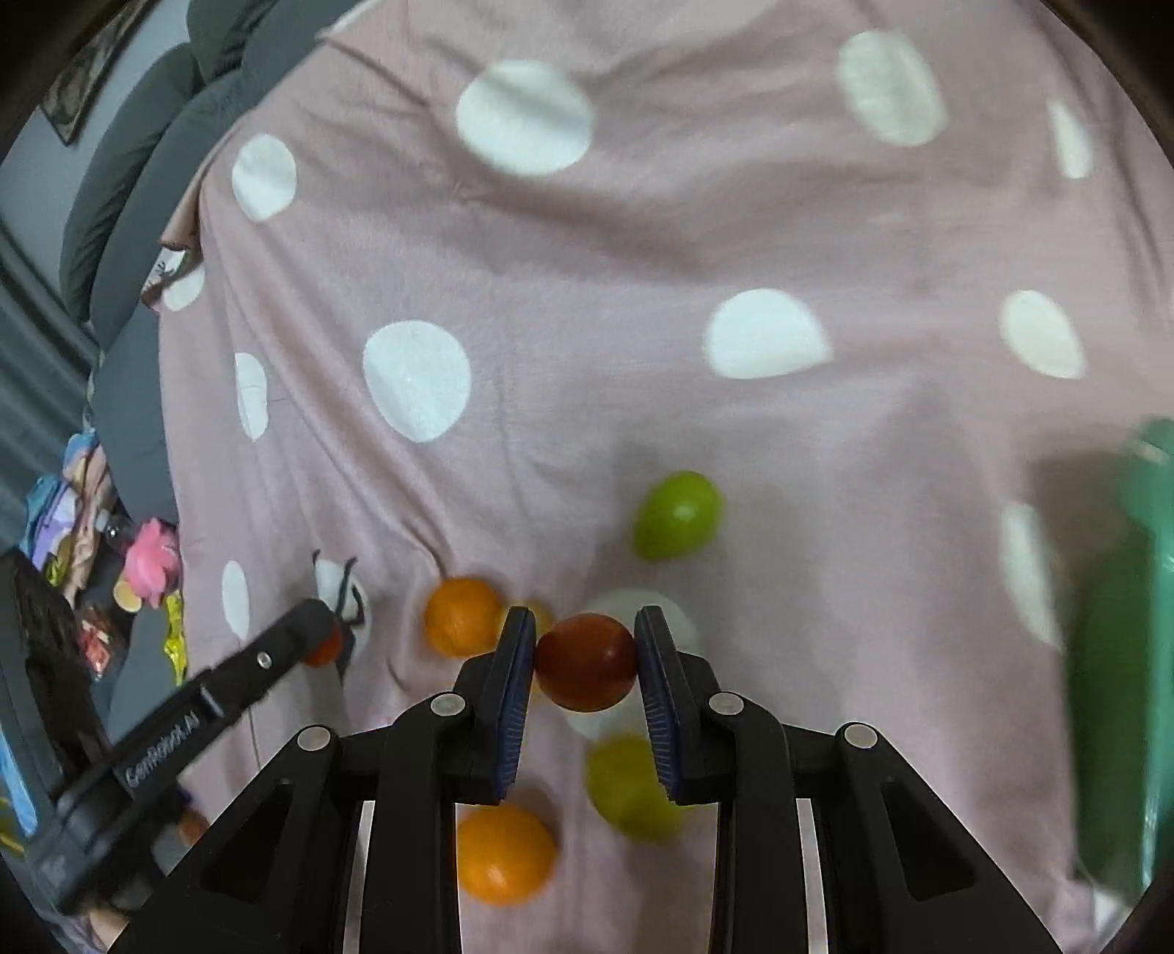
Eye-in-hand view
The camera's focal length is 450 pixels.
Q: With the gripper opened to 10 centimetres, will the green fruit at column 677, row 516 fit between the fingers? True or false?
A: True
Q: Depth to the green fruit at column 677, row 516, please. Measure in cm.
A: 18.7
Q: Q: distance between the yellow-green fruit at column 624, row 786 and the green fruit at column 677, row 516? Measure in cm.
A: 10.9
Q: How far off is the yellow-green fruit at column 624, row 786 from whoever took this picture? Measure in cm.
A: 13.4
